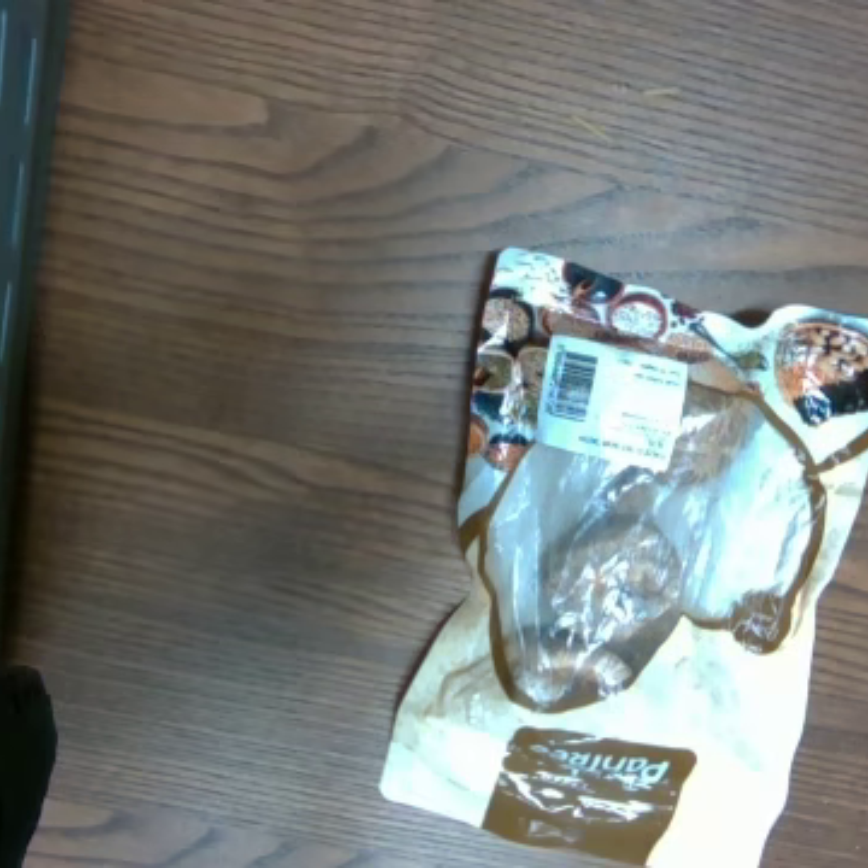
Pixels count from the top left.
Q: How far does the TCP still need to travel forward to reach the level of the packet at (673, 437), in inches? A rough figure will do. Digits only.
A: 7
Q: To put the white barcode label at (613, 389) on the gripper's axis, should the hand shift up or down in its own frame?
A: down
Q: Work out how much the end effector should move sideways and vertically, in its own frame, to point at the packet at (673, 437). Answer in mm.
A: 78 right, 50 down
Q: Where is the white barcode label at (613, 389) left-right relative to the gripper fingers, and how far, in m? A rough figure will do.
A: 0.06 right
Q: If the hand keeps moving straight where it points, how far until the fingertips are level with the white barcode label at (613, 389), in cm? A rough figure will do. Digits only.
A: 18
